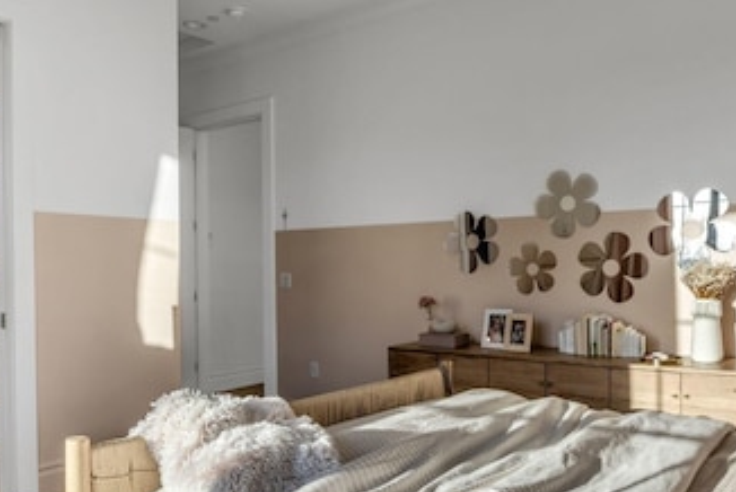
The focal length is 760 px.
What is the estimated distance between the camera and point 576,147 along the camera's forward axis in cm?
426

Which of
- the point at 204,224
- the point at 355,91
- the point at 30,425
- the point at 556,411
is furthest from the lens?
the point at 204,224

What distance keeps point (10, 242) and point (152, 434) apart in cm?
210

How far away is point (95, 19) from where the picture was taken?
4.04 m

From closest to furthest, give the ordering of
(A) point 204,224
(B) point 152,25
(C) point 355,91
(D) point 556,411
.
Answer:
(D) point 556,411 < (B) point 152,25 < (C) point 355,91 < (A) point 204,224

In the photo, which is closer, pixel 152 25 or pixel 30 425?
pixel 30 425

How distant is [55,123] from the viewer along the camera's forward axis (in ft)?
12.5

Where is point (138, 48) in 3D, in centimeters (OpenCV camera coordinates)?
(-126, -108, 424)

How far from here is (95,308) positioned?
13.1 ft

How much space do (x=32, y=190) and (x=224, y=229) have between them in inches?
115

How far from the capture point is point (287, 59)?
5.61m

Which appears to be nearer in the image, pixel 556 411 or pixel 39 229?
pixel 556 411

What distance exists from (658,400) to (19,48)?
11.4ft

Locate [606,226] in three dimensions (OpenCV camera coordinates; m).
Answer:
(1.29, -0.10, 4.15)

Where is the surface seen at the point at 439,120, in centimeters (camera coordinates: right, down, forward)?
(45, -78, 484)

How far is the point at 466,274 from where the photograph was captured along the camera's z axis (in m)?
4.67

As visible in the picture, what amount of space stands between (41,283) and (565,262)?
109 inches

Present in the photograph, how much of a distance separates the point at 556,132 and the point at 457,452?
107 inches

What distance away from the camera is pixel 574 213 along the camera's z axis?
425cm

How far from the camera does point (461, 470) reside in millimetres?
1939

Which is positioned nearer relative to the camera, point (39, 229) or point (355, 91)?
point (39, 229)

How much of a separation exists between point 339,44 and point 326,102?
41cm

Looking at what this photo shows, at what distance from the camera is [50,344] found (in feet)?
12.3
